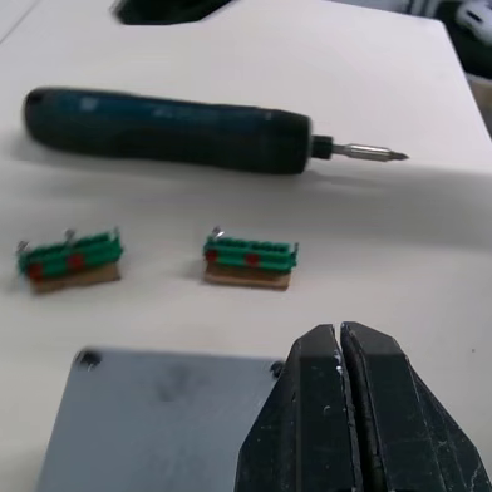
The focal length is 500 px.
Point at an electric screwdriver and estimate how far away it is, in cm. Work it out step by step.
Pixel: (85, 122)
Edges: (212, 165), (218, 105)
Apparent size = sqrt((218 - 212)^2 + (165 - 105)^2) = 60 px
Physical size ≈ 3.7 cm
Distance from the camera = focal length * physical size / apparent size = 500 * 3.7 / 60 = 30.8 cm
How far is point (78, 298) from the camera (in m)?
0.243
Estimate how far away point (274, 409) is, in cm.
7.0
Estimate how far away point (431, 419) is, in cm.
6.7
